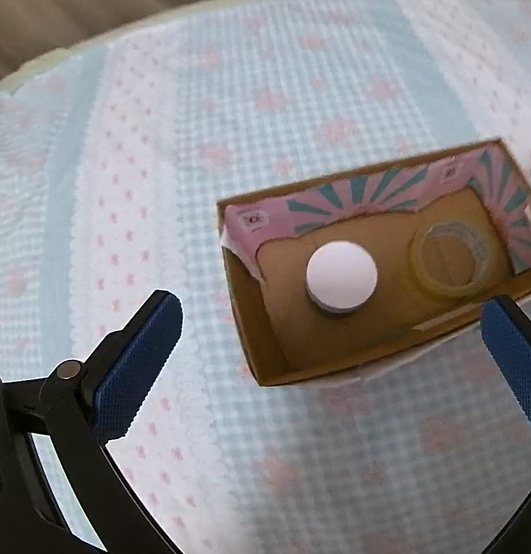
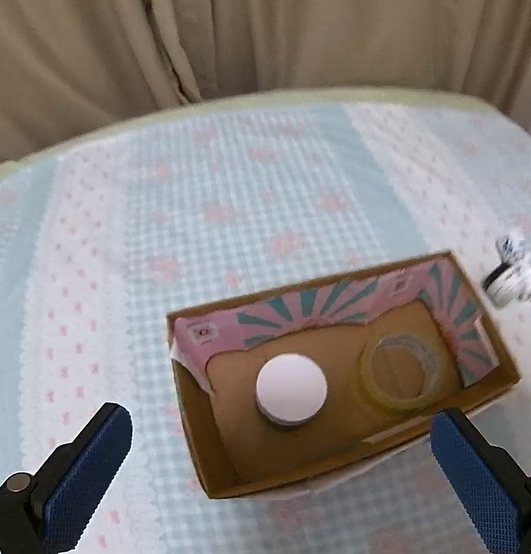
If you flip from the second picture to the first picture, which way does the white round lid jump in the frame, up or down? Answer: Up.
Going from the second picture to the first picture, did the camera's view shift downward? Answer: Yes.
